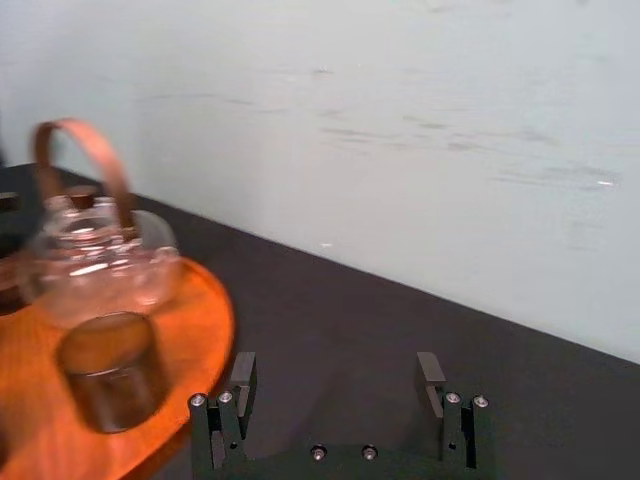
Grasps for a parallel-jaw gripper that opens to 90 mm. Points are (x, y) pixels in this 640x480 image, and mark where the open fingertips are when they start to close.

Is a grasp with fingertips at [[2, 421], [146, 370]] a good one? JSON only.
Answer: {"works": false, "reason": "finger_hits_object"}

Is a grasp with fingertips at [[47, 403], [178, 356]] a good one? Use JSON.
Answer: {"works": true}

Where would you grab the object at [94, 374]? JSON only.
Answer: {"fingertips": [[47, 396], [175, 348]]}

